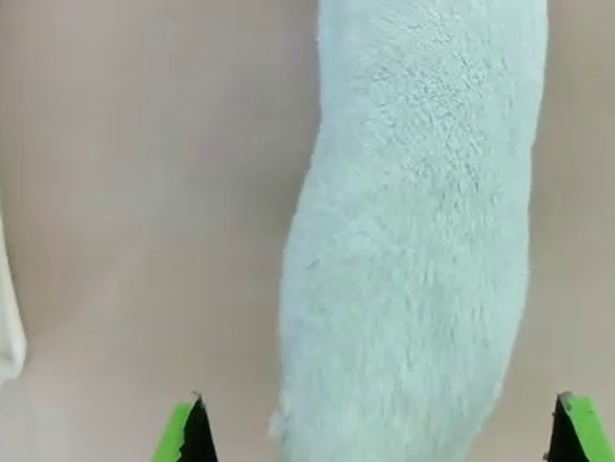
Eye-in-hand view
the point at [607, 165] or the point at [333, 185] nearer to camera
The point at [333, 185].
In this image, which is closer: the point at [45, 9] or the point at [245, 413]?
The point at [45, 9].
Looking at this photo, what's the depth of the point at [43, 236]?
292 millimetres.
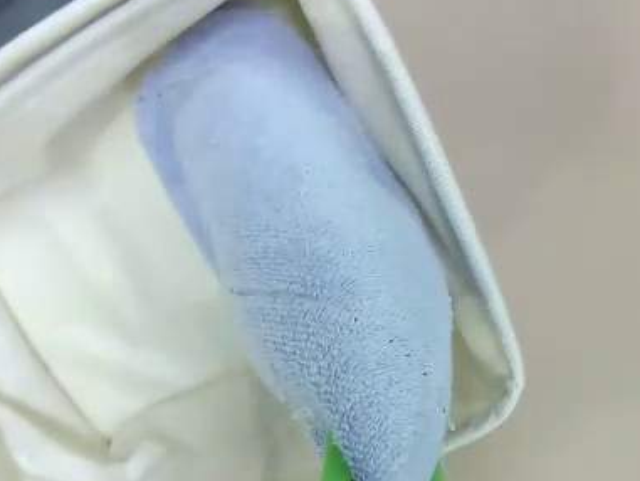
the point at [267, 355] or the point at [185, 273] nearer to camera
The point at [267, 355].
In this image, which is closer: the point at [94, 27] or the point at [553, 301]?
The point at [94, 27].
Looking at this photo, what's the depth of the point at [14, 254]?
346 millimetres.
